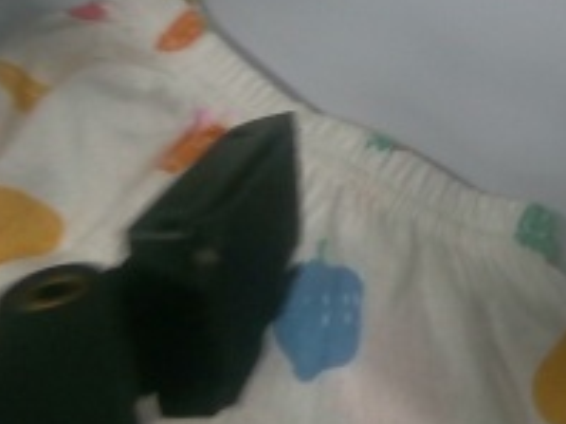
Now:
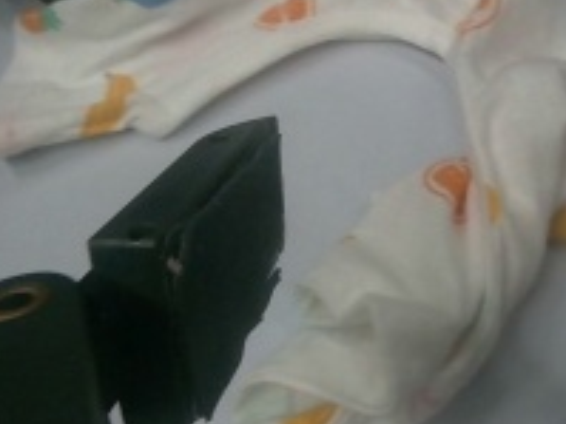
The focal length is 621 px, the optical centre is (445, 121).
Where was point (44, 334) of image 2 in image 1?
on the gripper
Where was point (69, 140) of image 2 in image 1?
out of view
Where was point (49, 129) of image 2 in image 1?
out of view
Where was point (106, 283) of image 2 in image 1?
on the gripper
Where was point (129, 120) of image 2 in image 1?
out of view
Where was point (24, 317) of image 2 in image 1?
on the gripper
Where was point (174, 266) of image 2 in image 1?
on the gripper
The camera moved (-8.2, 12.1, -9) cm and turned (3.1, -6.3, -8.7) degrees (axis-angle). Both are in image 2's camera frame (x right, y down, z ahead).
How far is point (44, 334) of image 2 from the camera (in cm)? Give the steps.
Same point in image 1: it moves with the camera, so can't triangulate
Depth by eye ≈ 5.8 cm
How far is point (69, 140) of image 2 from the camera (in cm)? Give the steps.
Same point in image 1: out of view, so can't triangulate
Depth by eye ≈ 23.2 cm
